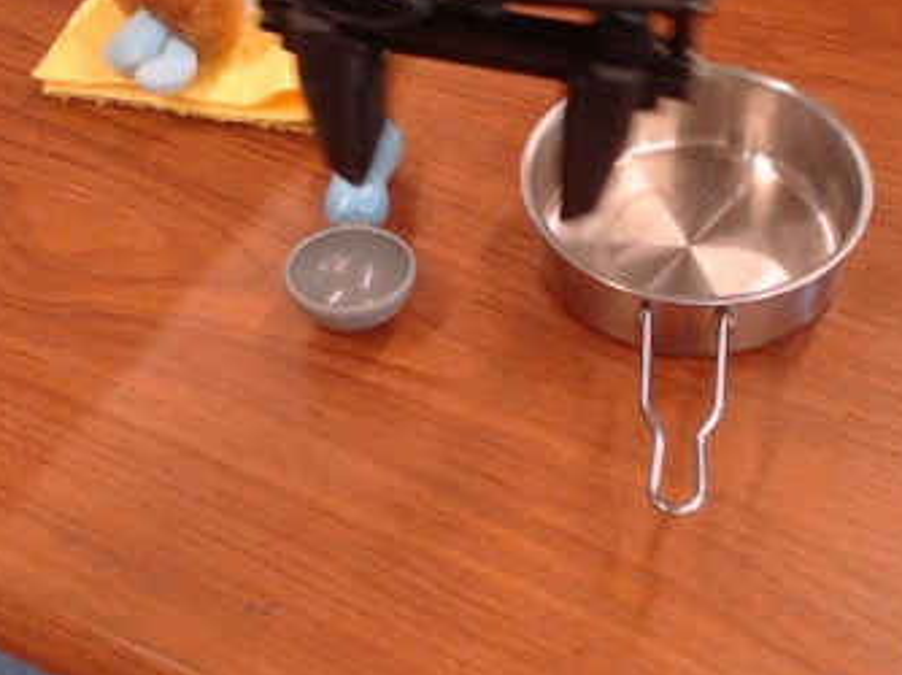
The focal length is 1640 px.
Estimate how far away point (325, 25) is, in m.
0.360
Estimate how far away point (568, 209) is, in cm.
39.2
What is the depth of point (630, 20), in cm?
36.0
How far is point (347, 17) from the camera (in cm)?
36.5
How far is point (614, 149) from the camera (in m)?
0.374
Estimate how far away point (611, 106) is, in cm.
36.3
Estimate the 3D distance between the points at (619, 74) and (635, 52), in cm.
0.6
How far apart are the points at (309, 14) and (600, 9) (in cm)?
6.6
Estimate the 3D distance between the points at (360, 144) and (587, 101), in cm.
6.2
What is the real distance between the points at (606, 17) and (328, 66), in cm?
6.3
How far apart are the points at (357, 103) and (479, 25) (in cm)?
3.7
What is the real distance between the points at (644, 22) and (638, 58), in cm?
0.8
